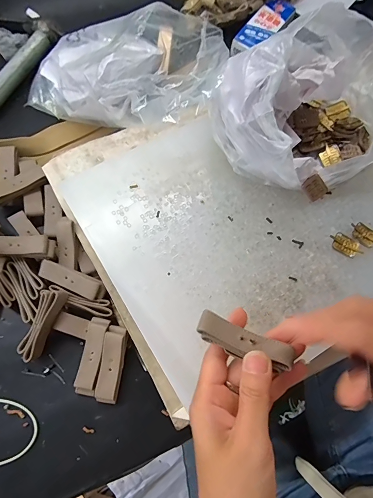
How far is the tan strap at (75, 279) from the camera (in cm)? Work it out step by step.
Opposite edges: (40, 267), (103, 294)
Physical size ≈ 6.5 cm
Apparent size = √((103 − 40)² + (294 − 267)²) = 69 px
Focal length ≈ 320 px
Distance = focal length × physical size / apparent size = 320 × 6.5 / 69 = 30.1 cm
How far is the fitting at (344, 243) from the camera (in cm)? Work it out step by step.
Opposite edges: (331, 236), (362, 252)
Physical size ≈ 3.3 cm
Apparent size = √((362 − 331)² + (252 − 236)²) = 35 px
Distance = focal length × physical size / apparent size = 320 × 3.3 / 35 = 30.2 cm
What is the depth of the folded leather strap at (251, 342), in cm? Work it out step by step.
Opposite edges: (198, 323), (293, 364)
Physical size ≈ 7.1 cm
Apparent size = √((293 − 198)² + (364 − 323)²) = 103 px
Distance = focal length × physical size / apparent size = 320 × 7.1 / 103 = 22.1 cm
